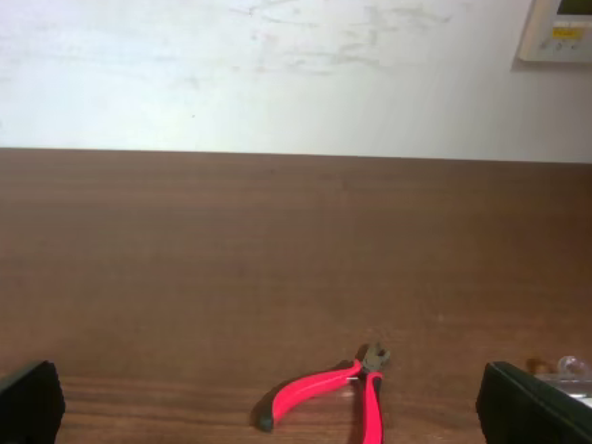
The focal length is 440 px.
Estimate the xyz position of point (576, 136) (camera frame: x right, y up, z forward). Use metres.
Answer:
(0.394, 0.121, 0.642)

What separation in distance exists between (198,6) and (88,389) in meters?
0.458

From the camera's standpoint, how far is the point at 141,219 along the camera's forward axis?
46.0 centimetres

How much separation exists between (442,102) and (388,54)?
101mm

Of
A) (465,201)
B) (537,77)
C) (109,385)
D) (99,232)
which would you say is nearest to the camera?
(109,385)

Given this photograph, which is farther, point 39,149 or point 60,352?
point 39,149

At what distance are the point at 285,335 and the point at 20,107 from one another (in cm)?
49.9

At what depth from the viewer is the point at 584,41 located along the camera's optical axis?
22.04 inches

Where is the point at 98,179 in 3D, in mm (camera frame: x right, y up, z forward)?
(-247, 53, 532)

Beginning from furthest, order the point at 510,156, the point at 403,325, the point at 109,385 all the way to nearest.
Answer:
the point at 510,156
the point at 403,325
the point at 109,385

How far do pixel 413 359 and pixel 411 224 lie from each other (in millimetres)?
195

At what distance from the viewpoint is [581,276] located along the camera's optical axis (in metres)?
0.430

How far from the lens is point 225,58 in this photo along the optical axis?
57.0 centimetres

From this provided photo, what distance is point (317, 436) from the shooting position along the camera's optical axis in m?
0.268

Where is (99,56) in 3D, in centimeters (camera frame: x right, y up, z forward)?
(-25.5, 21.6, 55.3)

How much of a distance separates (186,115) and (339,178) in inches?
8.99

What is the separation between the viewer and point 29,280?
36.4cm

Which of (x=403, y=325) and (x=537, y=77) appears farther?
(x=537, y=77)

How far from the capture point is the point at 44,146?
60.2 centimetres

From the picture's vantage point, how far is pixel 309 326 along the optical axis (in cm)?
34.6

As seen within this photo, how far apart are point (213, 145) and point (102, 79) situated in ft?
0.560

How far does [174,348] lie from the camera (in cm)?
31.6

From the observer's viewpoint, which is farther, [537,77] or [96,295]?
[537,77]
